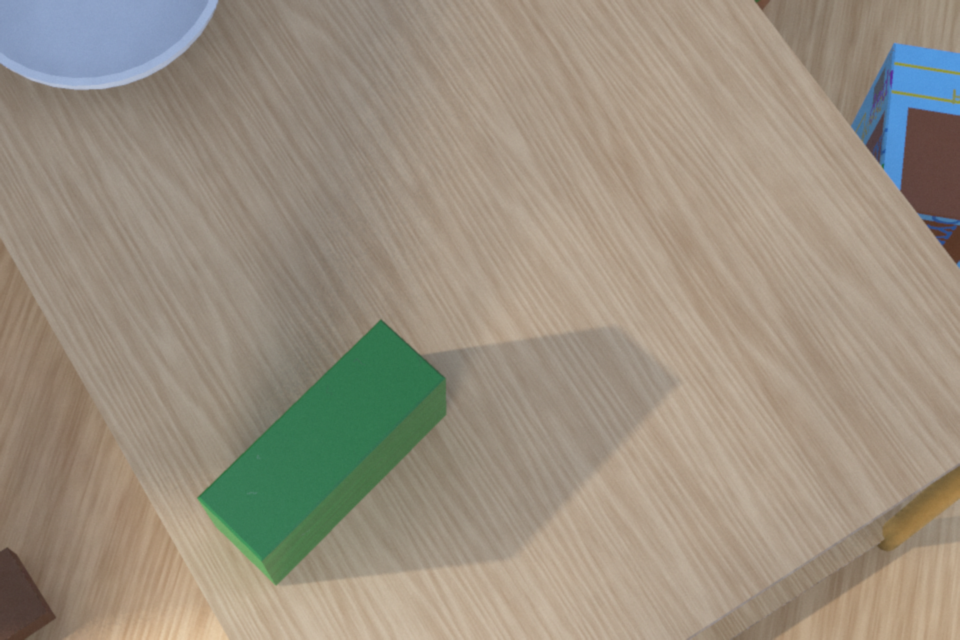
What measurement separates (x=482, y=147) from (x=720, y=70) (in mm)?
92

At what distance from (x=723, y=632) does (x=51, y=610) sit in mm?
308

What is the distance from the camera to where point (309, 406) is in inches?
19.75

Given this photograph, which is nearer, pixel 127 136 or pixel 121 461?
pixel 127 136

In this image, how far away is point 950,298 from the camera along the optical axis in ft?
1.845

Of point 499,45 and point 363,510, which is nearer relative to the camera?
point 363,510

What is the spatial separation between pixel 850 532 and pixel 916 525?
0.640 ft

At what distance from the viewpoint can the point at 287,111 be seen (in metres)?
0.582

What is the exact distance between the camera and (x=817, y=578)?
29.49 inches

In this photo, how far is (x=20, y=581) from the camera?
74.1 centimetres

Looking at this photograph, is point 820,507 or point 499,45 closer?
point 820,507

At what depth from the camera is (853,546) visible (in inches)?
29.69

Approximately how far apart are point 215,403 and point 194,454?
1.9cm

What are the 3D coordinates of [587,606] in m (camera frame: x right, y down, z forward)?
(0.035, 0.092, 0.526)

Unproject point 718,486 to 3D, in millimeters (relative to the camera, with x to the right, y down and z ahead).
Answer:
(79, 55, 539)

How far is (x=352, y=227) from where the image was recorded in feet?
1.863

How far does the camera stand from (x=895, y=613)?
76.0 centimetres

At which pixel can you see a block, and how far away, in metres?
[327,452], 0.497 metres
